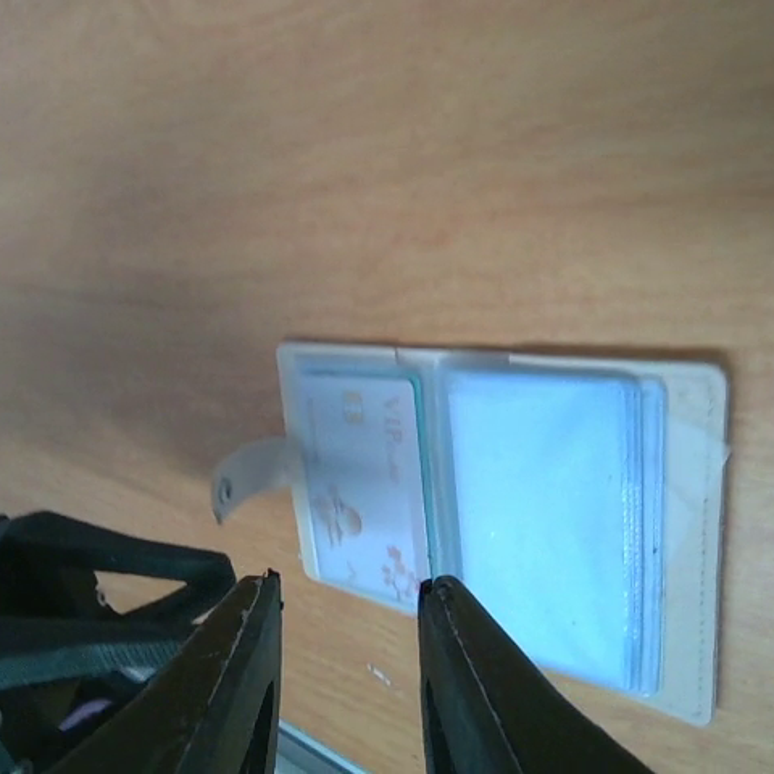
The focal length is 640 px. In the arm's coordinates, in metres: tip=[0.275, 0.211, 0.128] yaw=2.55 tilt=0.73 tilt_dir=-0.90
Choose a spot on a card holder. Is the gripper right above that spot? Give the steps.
Card holder: pixel (555, 482)
Going straight down, the gripper lands at: (606, 432)
Error right in the picture ≈ -0.013 m
Error up in the picture ≈ -0.018 m
Picture right, in the arm's axes = (cos(yaw), sin(yaw)) = (cos(2.55), sin(2.55)) = (-0.830, 0.558)
Picture up, in the arm's axes = (-sin(yaw), cos(yaw)) = (-0.558, -0.830)
Move = error right × picture right + error up × picture up = -0.013 × (-0.830, 0.558) + (-0.018) × (-0.558, -0.830) = (0.021, 0.008) m
Goal = tip + move = (0.275, 0.211) + (0.021, 0.008) = (0.296, 0.219) m
Distance to move = √(0.021² + 0.008²) = 0.022 m
Lined up (within 0.02 m)? 0.022 ≥ 0.02, so no
